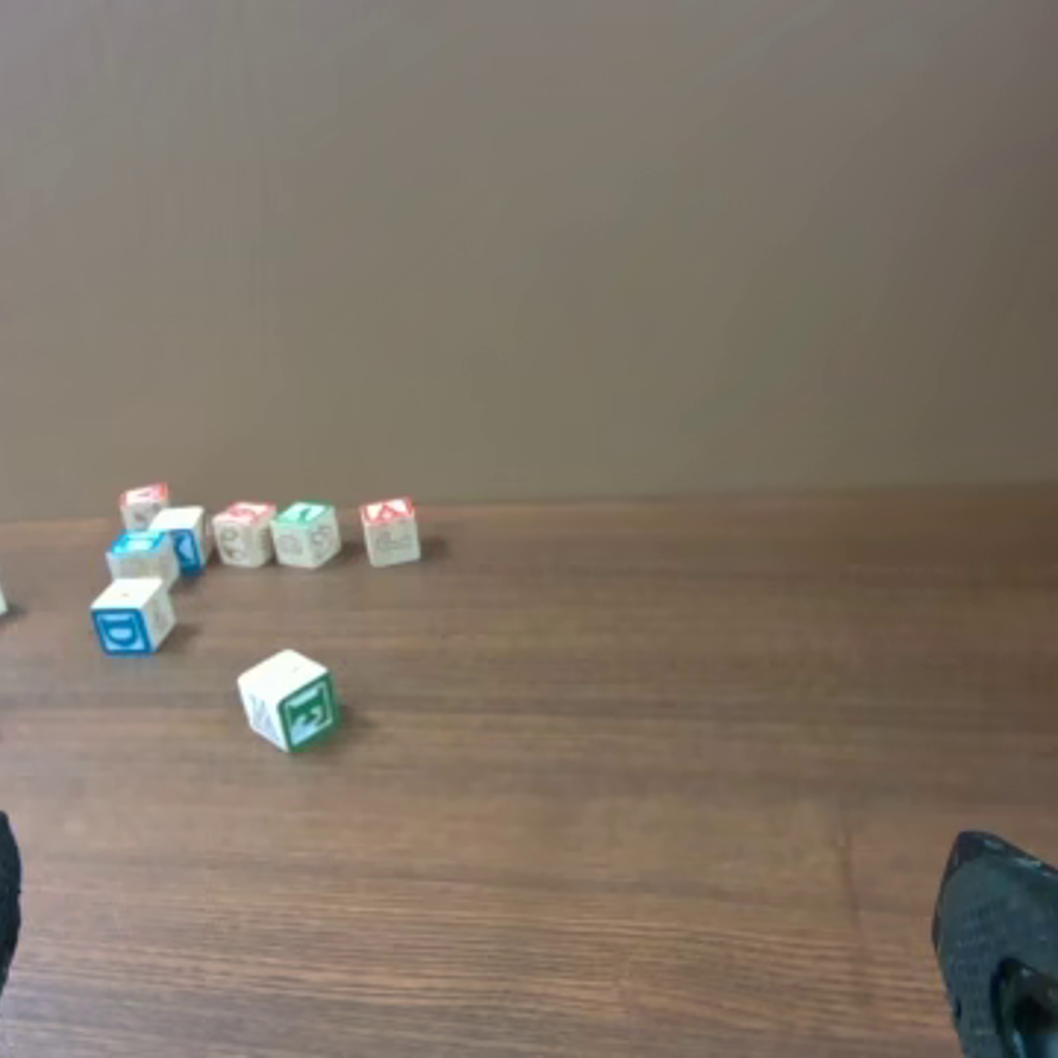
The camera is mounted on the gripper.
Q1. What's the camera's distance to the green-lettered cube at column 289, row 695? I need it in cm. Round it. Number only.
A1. 41

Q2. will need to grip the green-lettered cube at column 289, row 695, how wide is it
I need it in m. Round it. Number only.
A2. 0.04

